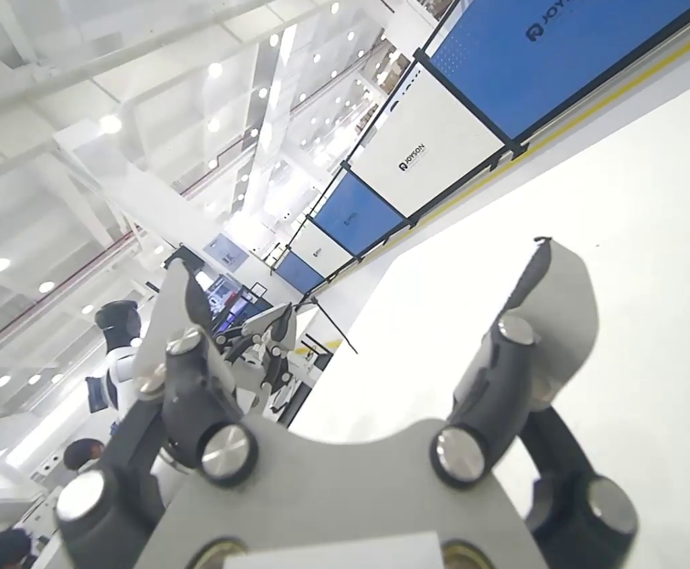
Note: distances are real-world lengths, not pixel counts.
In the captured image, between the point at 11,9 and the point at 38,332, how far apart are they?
18.225 feet

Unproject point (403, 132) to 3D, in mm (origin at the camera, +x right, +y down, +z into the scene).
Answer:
(539, -1365, 2534)

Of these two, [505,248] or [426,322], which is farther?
[426,322]

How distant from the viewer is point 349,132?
7621 millimetres

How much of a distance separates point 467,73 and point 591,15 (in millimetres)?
695

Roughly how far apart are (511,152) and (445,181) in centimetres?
59.7

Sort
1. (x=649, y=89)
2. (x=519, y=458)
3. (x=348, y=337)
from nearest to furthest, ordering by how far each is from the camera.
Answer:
1. (x=519, y=458)
2. (x=348, y=337)
3. (x=649, y=89)

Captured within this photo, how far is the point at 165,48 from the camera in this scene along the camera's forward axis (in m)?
4.848

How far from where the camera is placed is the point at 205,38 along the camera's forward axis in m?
5.093

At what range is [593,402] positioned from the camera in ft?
0.708

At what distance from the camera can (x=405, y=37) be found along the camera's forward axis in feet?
23.225

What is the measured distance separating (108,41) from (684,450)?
7137 mm

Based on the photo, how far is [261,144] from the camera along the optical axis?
727.6 cm

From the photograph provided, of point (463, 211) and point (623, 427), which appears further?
point (463, 211)

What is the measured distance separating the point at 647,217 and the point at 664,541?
0.793 feet

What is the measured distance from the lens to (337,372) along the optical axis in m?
0.656

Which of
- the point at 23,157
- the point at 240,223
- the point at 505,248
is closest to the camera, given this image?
the point at 505,248

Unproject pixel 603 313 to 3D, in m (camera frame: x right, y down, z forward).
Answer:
(0.213, 0.022, 0.246)

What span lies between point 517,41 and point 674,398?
2365 mm

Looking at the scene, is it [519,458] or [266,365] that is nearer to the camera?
[519,458]

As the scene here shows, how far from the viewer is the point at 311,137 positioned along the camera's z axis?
743.7 cm

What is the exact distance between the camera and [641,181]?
0.930 feet

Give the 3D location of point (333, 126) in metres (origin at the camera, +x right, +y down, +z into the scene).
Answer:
(-0.246, -4.188, 7.536)
